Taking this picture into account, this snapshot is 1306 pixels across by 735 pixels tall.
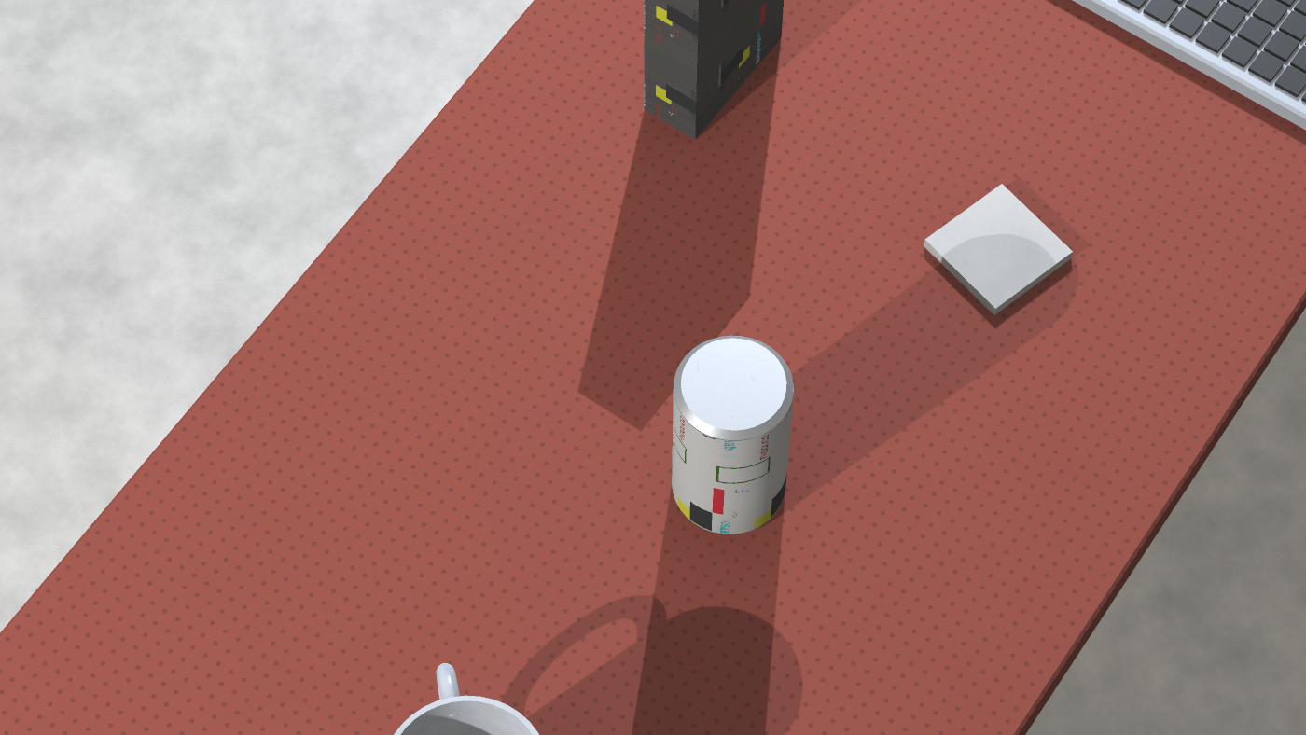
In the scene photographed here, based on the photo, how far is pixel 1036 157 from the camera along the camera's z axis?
1955 millimetres

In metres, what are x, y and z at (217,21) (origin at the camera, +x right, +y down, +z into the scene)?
(-0.386, -0.307, 2.816)

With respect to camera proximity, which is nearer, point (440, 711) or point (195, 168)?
point (440, 711)

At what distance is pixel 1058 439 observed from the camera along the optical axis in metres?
1.857

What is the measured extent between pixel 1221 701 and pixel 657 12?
2.946ft

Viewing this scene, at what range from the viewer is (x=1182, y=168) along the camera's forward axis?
1.951 metres

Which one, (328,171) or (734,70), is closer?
(734,70)

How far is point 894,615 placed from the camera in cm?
180.1

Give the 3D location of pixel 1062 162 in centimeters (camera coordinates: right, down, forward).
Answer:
(25.2, -12.6, 195.3)

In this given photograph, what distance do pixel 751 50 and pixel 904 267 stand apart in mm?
169

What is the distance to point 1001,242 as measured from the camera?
191.5cm

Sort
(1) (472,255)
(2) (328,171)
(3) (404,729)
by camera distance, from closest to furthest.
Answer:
1. (3) (404,729)
2. (1) (472,255)
3. (2) (328,171)

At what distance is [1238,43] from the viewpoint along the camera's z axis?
1977 millimetres

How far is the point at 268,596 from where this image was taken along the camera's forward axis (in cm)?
180.6

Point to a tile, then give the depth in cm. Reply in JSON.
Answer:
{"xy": [998, 249], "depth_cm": 191.2}

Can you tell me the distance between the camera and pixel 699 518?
5.954ft

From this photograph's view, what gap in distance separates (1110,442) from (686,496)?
10.07 inches

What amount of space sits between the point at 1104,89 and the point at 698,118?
0.258 metres
